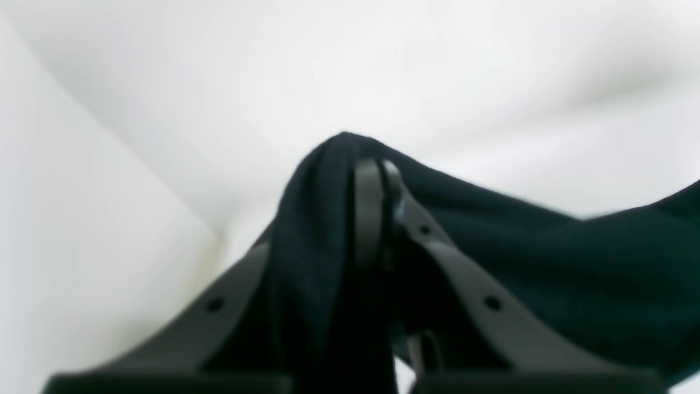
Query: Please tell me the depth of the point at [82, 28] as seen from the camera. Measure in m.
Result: 0.474 m
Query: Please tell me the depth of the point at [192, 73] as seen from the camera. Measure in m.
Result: 0.518 m
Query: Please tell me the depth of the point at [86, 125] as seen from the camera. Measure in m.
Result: 0.553 m
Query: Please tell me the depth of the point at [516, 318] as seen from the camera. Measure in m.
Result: 0.063 m
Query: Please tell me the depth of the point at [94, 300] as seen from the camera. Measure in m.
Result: 0.523 m
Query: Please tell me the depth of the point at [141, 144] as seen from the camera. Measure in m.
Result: 0.603 m
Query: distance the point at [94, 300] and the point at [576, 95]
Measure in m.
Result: 0.879 m
